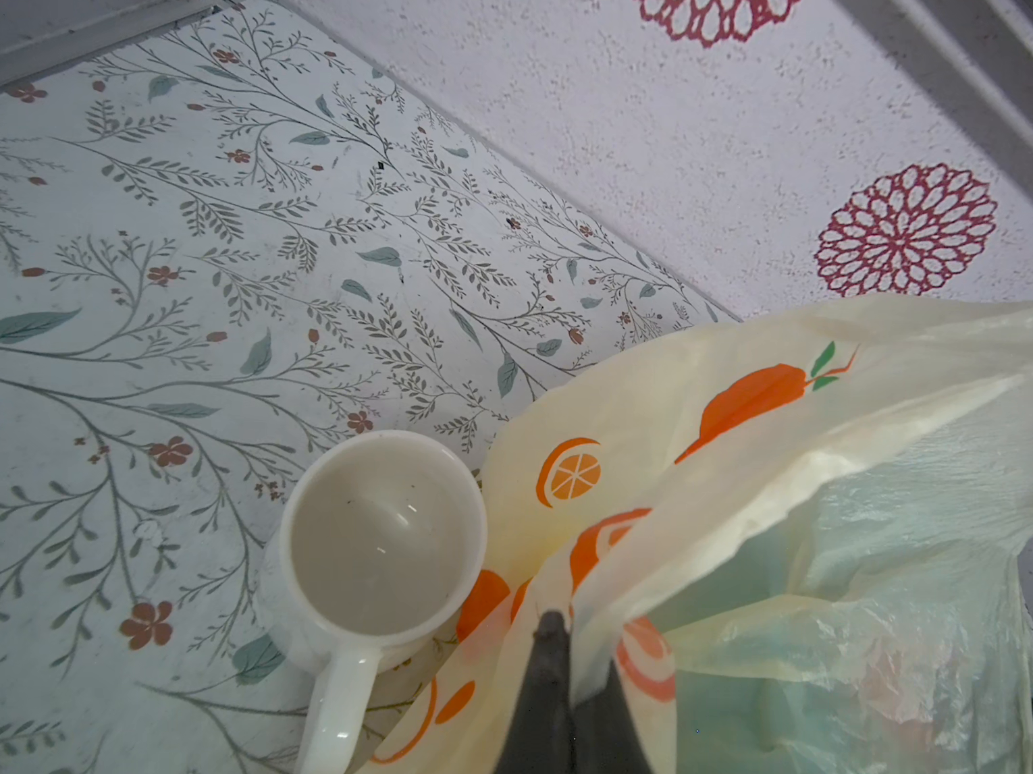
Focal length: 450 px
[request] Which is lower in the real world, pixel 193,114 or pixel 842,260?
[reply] pixel 193,114
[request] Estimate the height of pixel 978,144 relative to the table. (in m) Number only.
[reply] 0.260
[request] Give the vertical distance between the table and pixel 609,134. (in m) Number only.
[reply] 0.066
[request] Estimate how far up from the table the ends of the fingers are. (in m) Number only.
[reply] 0.192
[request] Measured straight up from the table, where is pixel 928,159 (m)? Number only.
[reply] 0.228
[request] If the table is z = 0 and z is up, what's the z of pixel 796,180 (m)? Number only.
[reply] 0.144
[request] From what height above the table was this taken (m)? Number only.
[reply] 0.286
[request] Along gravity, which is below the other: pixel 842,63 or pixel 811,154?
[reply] pixel 811,154
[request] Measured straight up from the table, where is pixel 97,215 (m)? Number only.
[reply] 0.000
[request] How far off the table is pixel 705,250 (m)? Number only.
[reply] 0.025
